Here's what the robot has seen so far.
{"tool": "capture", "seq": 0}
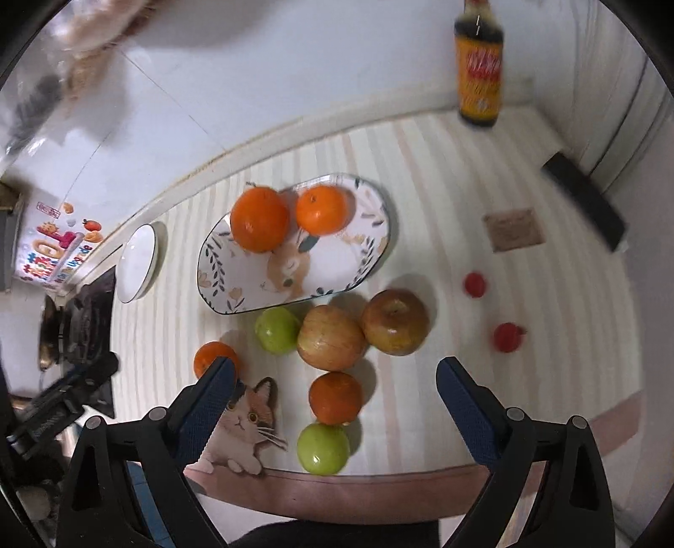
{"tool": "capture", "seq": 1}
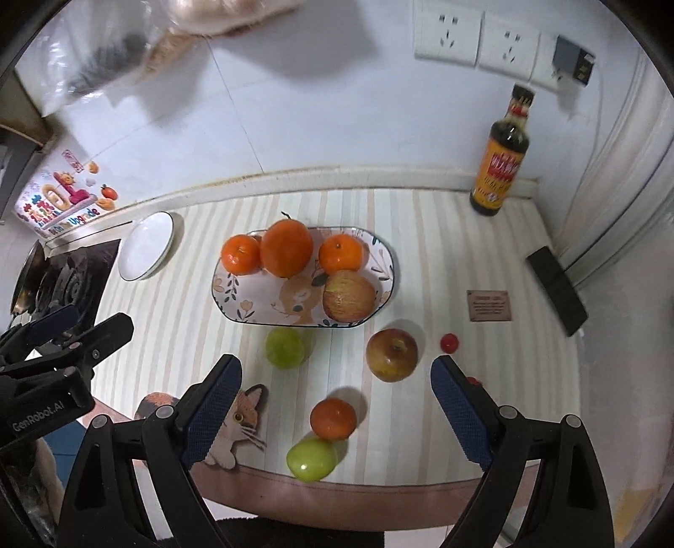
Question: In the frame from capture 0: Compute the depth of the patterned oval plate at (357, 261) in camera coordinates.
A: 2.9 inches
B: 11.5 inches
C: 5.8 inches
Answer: B

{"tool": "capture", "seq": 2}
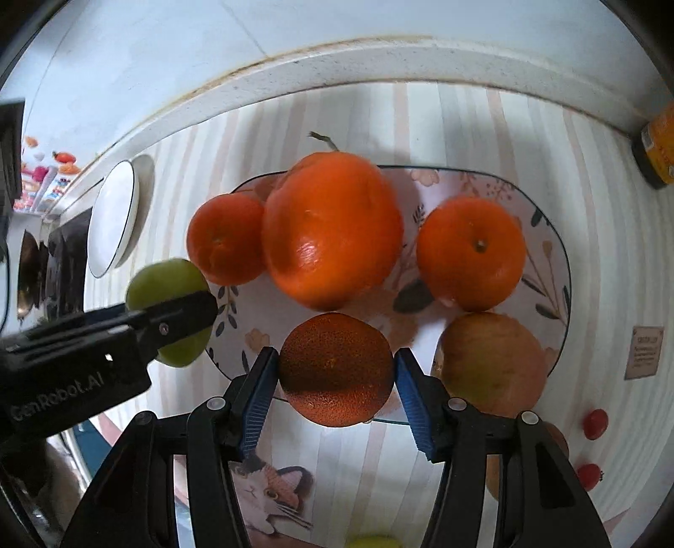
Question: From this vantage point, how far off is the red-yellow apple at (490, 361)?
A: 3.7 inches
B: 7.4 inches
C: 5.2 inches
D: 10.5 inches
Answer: A

